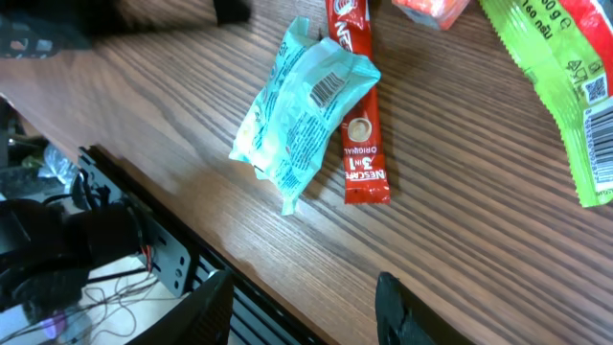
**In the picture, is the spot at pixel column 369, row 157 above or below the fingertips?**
above

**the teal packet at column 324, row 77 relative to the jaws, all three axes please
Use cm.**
right: 1.2 cm / up: 4.5 cm / forward: 12.6 cm

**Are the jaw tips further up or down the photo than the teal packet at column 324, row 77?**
down

